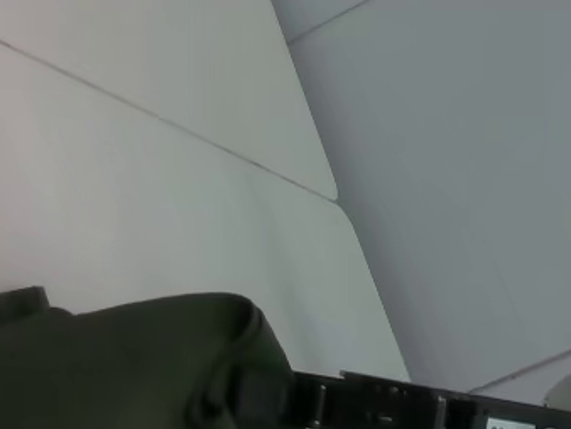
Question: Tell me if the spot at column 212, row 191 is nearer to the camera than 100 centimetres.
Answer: Yes

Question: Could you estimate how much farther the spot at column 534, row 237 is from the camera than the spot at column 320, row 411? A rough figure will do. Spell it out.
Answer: Thirty-six centimetres

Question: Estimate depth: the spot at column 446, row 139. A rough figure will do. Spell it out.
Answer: Ninety-three centimetres

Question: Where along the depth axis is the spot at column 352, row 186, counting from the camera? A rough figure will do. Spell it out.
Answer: Ninety-six centimetres

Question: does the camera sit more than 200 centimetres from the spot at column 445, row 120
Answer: No

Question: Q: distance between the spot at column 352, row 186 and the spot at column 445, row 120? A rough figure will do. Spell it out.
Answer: Eleven centimetres

